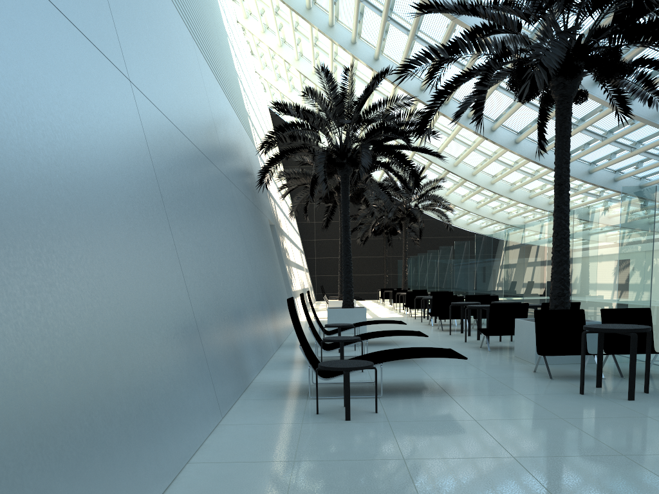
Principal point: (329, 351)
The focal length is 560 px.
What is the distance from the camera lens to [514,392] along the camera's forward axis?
6.60 m

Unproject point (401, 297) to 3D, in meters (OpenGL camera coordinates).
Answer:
(3.39, 2.53, -26.30)

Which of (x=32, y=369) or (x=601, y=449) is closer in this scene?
(x=32, y=369)

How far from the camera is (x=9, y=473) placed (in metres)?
2.15

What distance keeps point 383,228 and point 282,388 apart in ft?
97.5

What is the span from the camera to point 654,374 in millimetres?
7616

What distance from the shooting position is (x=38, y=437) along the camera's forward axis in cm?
239

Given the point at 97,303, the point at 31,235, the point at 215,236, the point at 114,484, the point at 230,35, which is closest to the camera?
the point at 31,235

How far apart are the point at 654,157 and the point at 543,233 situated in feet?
24.5

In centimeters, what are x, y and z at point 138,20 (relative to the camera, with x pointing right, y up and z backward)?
(-207, 358, -607)

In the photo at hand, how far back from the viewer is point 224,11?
19.3 m

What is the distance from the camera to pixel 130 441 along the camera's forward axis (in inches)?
130

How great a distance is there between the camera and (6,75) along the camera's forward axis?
113 inches

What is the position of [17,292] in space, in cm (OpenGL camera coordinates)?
(-139, 26, -249)

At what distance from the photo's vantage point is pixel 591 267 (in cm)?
1043

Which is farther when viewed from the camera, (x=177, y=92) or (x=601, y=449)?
(x=177, y=92)

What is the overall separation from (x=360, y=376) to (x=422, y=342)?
445cm

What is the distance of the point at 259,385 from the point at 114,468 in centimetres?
434

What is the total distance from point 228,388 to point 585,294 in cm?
767

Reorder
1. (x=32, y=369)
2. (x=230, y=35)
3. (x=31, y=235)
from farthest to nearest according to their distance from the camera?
1. (x=230, y=35)
2. (x=31, y=235)
3. (x=32, y=369)

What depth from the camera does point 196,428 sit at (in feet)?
15.2

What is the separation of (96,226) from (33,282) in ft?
3.42

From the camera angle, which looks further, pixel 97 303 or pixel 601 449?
pixel 601 449
